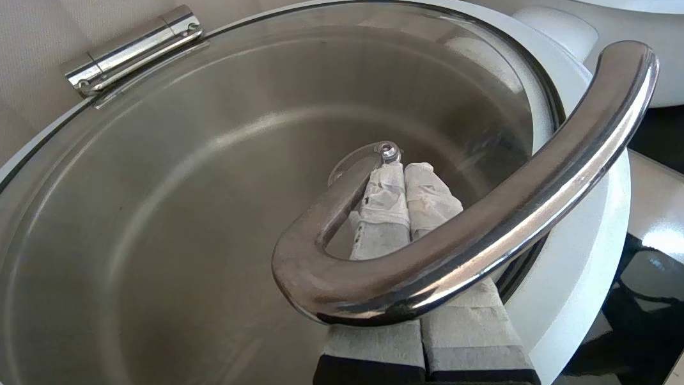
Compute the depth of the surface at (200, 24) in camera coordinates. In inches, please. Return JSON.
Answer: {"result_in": 15.8}
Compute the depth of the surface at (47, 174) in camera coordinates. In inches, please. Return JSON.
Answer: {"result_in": 11.1}
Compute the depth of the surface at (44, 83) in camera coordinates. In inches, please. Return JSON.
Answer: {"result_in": 13.7}
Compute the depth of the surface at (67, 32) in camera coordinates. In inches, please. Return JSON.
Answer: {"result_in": 13.5}
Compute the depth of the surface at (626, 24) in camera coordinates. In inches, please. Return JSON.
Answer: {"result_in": 12.5}
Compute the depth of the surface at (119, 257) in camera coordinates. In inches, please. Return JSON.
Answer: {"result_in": 12.2}
